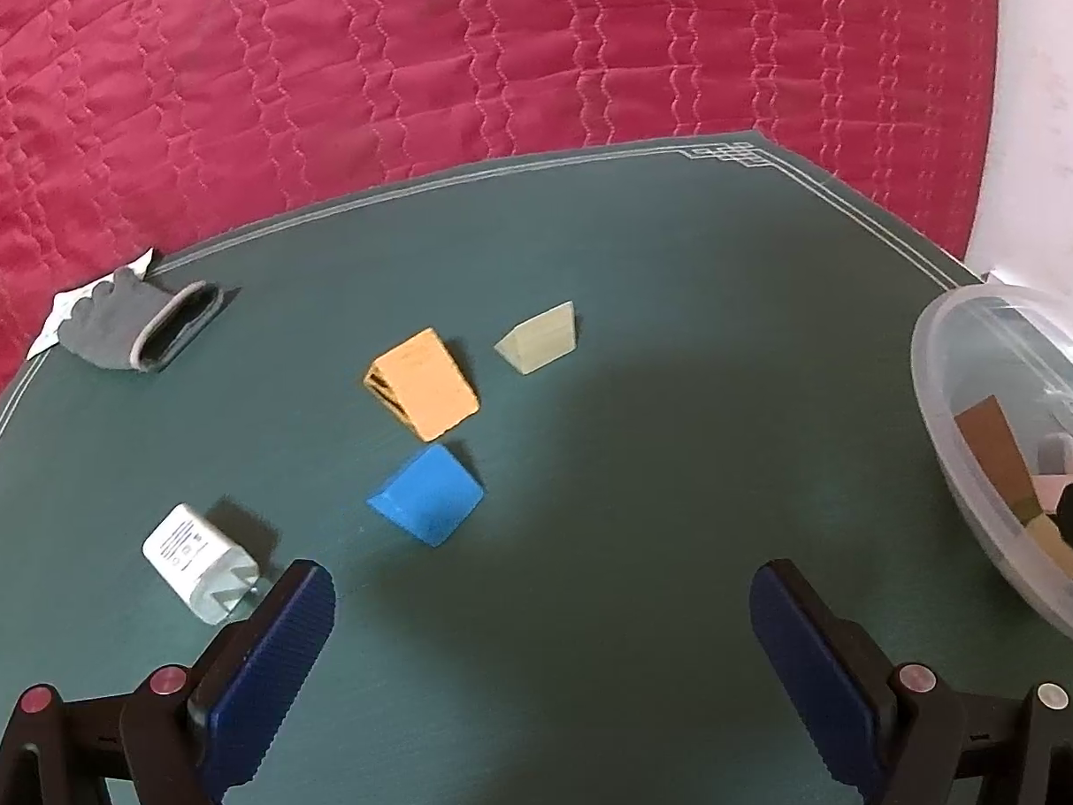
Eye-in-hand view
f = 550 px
Operator: To bring the orange block at pixel (424, 383) to the white charger at pixel (200, 564), should the robot move it toward the left or the right side of the image?
Robot: left
Operator: To bring the blue block at pixel (425, 496) to the white charger at pixel (200, 564), should the robot move it toward the left or the right side of the image?
Robot: left
Operator: i need to know: does the white charger at pixel (200, 564) go farther from the camera or closer to the camera when it's moved to the tan block at pixel (539, 339)?
Robot: farther
Operator: In the image, is the orange block at pixel (424, 383) down or up with respect to the white charger at pixel (200, 564)?
Robot: up
